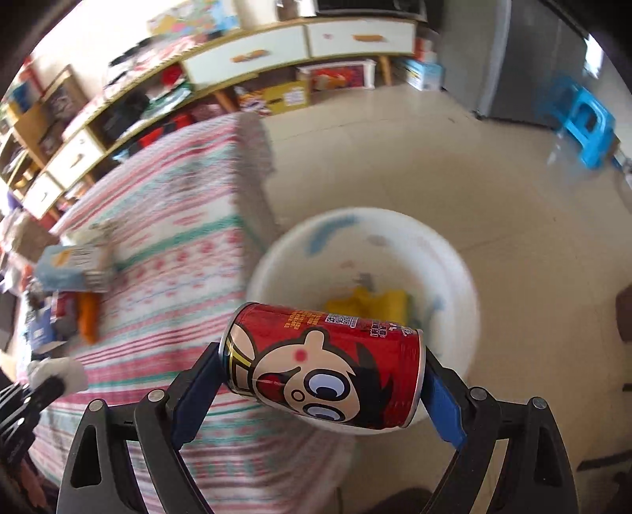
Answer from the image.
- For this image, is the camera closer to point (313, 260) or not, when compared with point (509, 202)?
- yes
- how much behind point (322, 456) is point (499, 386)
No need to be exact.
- 7 in
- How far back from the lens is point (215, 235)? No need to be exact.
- 9 in
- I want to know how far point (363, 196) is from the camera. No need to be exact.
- 24 in
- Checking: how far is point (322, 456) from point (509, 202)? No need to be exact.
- 32 in
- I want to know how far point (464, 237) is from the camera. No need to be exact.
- 21 in
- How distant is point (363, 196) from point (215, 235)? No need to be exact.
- 19 in
